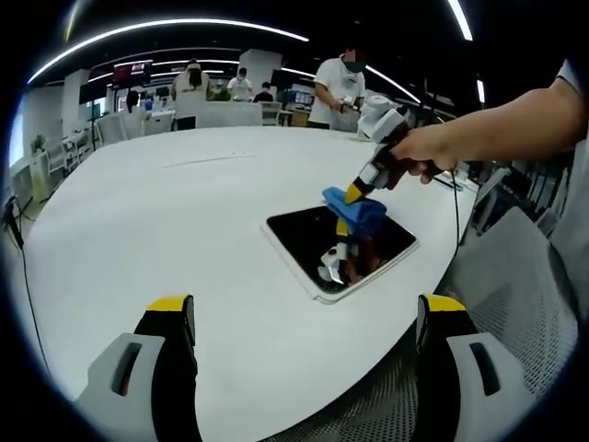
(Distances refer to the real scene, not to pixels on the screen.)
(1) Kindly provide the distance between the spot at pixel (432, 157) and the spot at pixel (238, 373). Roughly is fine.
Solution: I get 342 mm.
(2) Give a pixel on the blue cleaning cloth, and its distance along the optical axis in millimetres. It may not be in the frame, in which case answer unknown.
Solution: (360, 210), 318 mm
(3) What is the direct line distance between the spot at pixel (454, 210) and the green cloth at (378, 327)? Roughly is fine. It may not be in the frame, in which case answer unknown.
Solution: unknown
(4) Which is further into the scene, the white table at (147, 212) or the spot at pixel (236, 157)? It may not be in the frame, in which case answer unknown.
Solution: The spot at pixel (236, 157) lies farther out.
